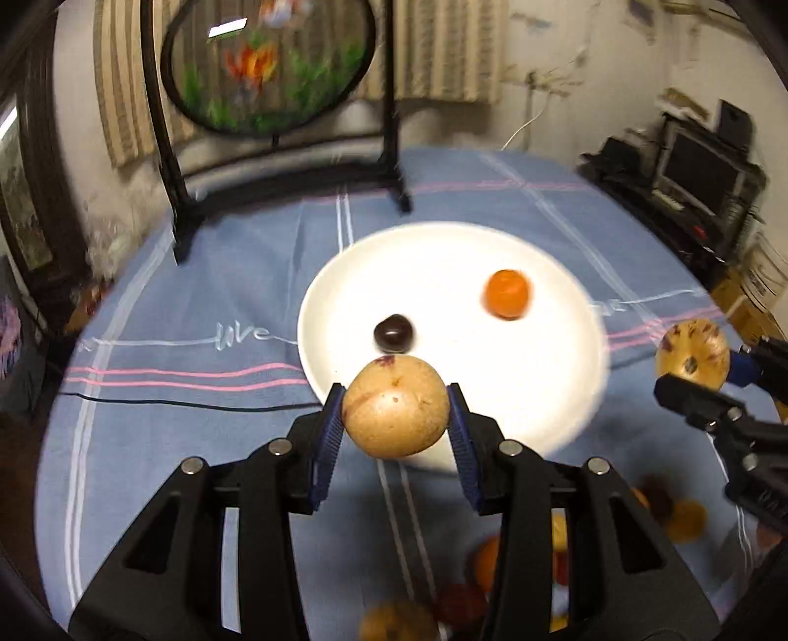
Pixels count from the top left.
The width across the tan round fruit @ (395, 406) works out to 1.5 inches.
Looking at the orange @ (507, 292) and the tan round fruit @ (395, 406), the camera sits closer to the tan round fruit.
The white plate is at a depth of 8.9 inches.
